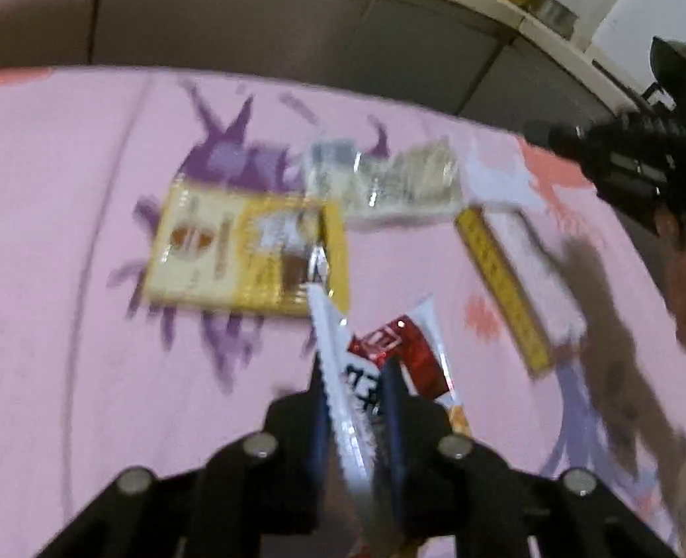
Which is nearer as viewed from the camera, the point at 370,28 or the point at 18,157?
the point at 18,157

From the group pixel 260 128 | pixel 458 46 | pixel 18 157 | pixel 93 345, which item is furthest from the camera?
pixel 458 46

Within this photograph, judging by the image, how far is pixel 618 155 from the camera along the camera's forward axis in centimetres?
20.3

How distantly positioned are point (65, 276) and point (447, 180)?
252 mm

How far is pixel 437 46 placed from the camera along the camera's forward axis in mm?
641

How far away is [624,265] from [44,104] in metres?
0.551

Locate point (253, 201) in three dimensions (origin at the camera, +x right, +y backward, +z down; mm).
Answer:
(-50, -222, -43)

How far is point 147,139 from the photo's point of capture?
0.222 metres

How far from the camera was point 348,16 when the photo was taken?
0.503 m

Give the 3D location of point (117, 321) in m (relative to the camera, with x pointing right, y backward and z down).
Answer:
(-0.097, -0.156, 0.018)

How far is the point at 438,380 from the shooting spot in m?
0.125

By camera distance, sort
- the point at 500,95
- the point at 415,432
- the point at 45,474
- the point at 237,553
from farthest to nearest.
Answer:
the point at 500,95
the point at 45,474
the point at 415,432
the point at 237,553

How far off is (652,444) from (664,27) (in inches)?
47.64

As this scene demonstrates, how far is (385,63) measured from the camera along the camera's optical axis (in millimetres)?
621

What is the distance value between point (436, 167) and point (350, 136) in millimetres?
71

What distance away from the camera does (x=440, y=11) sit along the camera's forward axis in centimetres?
57.0

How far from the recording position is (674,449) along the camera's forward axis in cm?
24.8

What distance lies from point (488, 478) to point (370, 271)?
0.165 metres

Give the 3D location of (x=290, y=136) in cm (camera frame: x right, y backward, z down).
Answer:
(-3.8, -27.4, -10.0)

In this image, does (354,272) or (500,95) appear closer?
(354,272)

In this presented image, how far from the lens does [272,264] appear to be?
0.628 feet

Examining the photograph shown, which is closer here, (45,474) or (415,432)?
(415,432)

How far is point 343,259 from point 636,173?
0.200 metres
